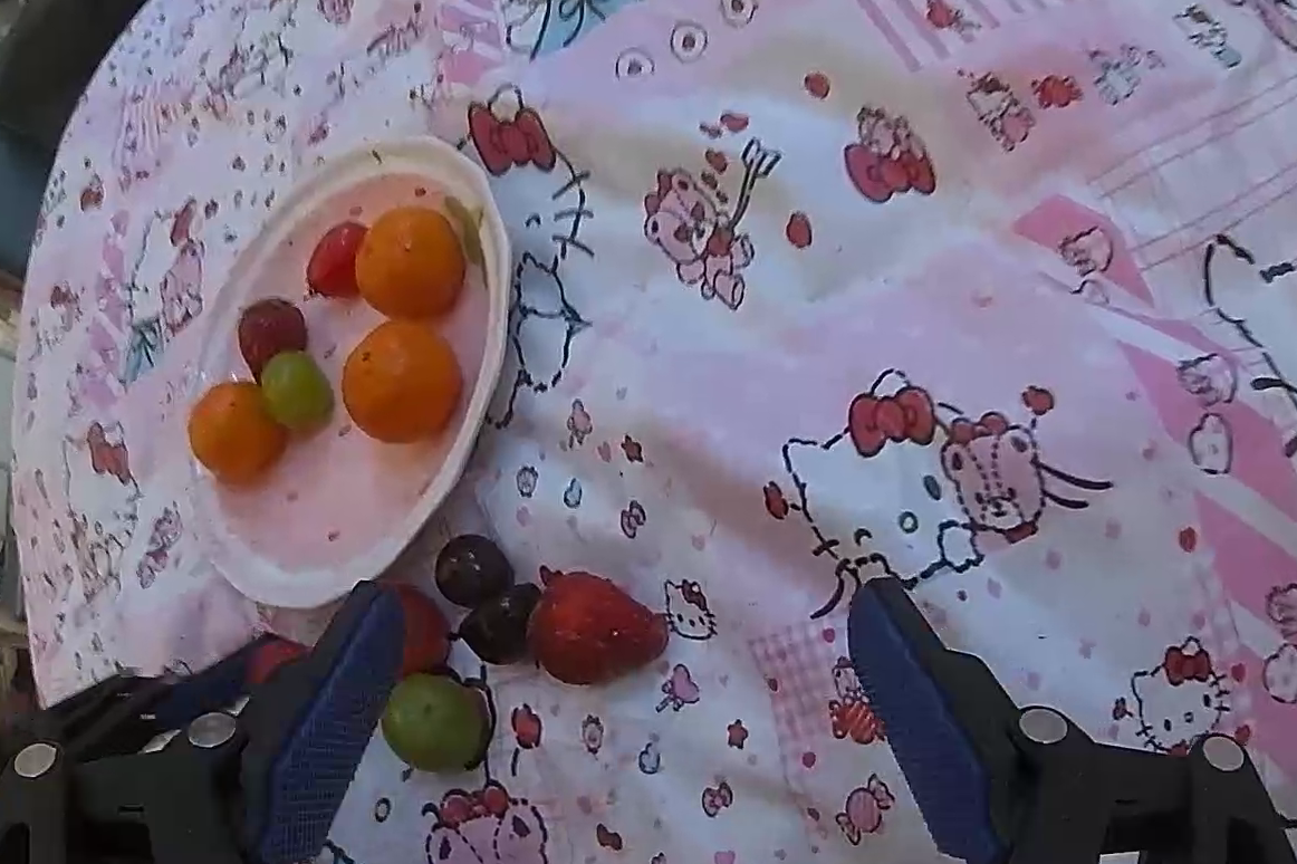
Compute the depth of the cloth located at [1030, 90] in camera coordinates. (in centimetres) Leave out the unit.
15.5
What's the minimum gripper opening that fits around the strawberry located at [589, 630] (centimetres)? Leave out the unit.
3.4
Of the plate located at [342, 504] and the strawberry located at [589, 630], which sits deeper in the scene?
plate
